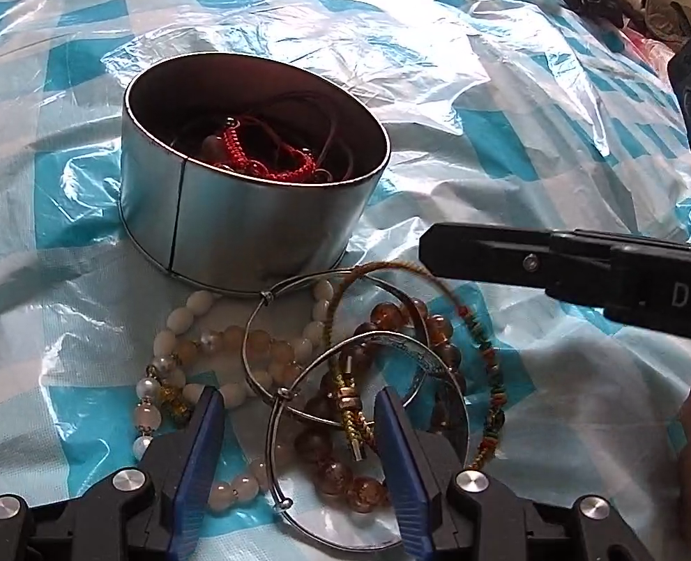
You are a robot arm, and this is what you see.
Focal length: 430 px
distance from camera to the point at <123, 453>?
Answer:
approximately 9.8 cm
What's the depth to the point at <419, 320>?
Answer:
approximately 16.2 cm
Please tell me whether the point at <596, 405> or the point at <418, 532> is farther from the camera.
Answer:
the point at <596, 405>
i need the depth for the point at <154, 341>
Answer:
approximately 12.9 cm
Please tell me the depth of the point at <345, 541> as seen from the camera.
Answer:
approximately 10.6 cm
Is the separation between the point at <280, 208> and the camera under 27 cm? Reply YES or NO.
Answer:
YES
